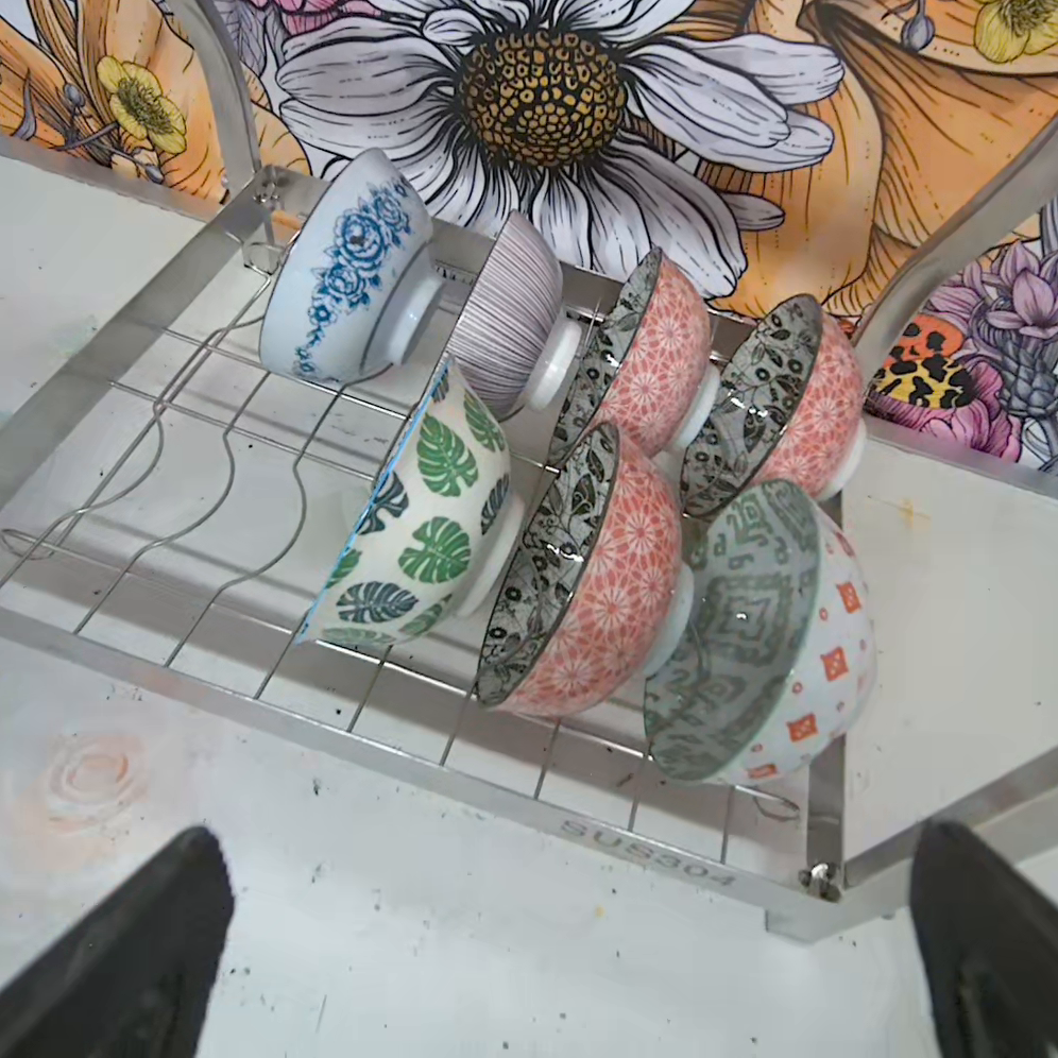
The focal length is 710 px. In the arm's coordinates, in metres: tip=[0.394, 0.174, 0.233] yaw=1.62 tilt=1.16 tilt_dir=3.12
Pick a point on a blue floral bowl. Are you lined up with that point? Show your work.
Blue floral bowl: pixel (360, 280)
Going straight down, the gripper lands at: (463, 1005)
Gap right in the image ≈ -0.073 m
Gap up in the image ≈ 0.242 m
Image right, in the arm's axes = (cos(yaw), sin(yaw)) = (cos(1.62), sin(1.62)) = (-0.049, 0.999)
Image up, in the arm's axes = (-sin(yaw), cos(yaw)) = (-0.999, -0.049)
Move = gap right × image right + gap up × image up = -0.073 × (-0.049, 0.999) + 0.242 × (-0.999, -0.049) = (-0.238, -0.085) m
New position = tip + move = (0.394, 0.174) + (-0.238, -0.085) = (0.156, 0.089) m
Distance to move = √((-0.238)² + (-0.085)²) = 0.253 m
Lined up (within 0.02 m)? 0.253 ≥ 0.02, so no
